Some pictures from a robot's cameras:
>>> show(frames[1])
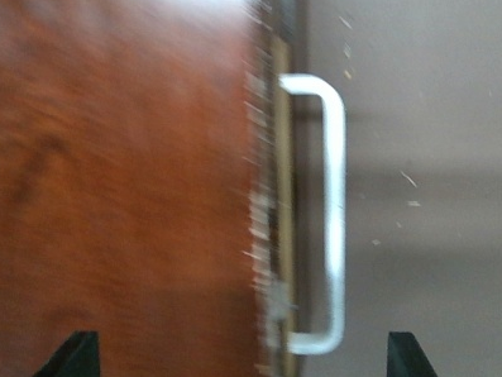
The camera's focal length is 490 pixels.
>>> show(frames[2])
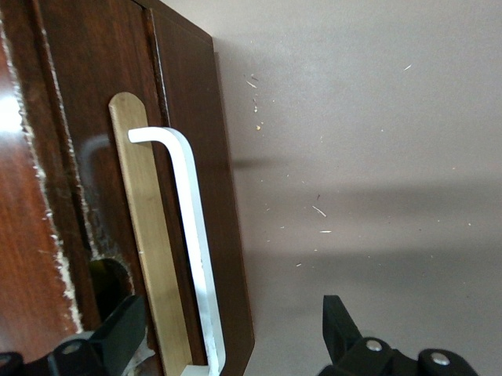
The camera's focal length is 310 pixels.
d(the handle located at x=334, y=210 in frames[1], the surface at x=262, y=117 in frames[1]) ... 0.092 m
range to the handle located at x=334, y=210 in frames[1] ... 0.286 m
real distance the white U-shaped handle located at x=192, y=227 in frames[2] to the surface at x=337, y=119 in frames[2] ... 0.185 m
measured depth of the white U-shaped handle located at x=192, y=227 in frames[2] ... 0.169 m
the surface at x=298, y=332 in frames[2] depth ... 0.343 m
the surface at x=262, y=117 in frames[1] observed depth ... 0.219 m
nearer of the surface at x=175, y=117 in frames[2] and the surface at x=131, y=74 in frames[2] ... The surface at x=131, y=74 in frames[2]
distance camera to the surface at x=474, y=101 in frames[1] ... 0.390 m
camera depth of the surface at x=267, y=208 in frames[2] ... 0.323 m
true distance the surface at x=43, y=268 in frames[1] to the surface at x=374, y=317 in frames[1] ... 0.307 m
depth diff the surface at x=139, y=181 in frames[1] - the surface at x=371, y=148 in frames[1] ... -0.181 m
